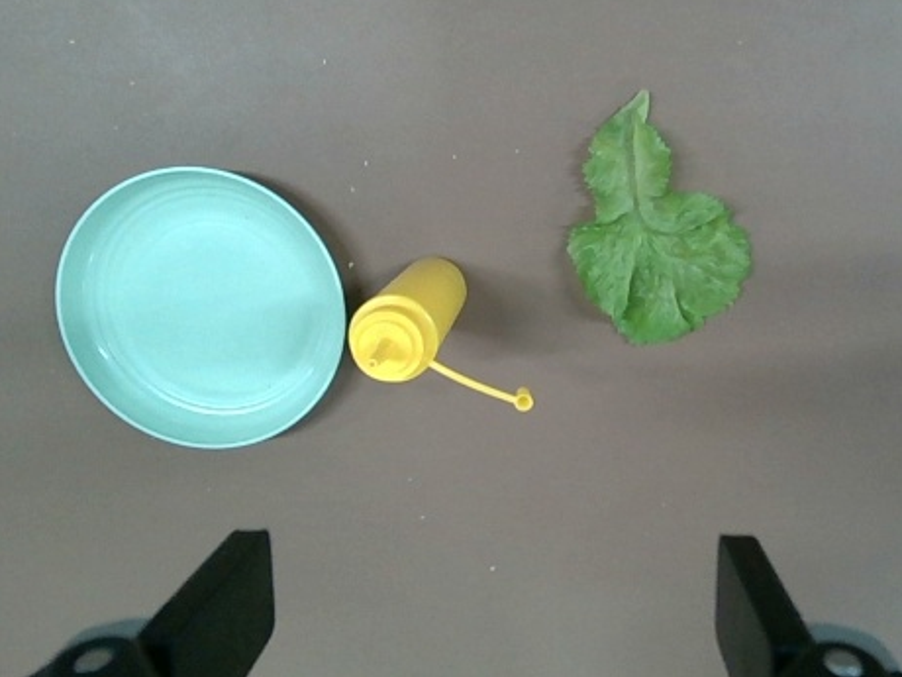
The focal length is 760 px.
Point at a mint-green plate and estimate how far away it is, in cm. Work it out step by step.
Location: (200, 307)
Edges: (57, 307), (344, 307)
Apparent span = 344 - 57 = 287 px
Real span ≈ 19.6 cm
Depth = focal length * real span / apparent span = 760 * 19.6 / 287 = 51.9 cm
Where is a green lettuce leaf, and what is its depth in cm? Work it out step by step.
Location: (661, 258)
Edges: (590, 156), (706, 319)
Apparent span = sqrt((706 - 590)^2 + (319 - 156)^2) = 200 px
Real span ≈ 14.1 cm
Depth = focal length * real span / apparent span = 760 * 14.1 / 200 = 53.6 cm
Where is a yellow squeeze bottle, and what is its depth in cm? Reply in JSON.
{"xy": [400, 326], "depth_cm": 39.1}
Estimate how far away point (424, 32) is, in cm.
50.5
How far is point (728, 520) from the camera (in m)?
0.575
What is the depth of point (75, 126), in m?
0.517
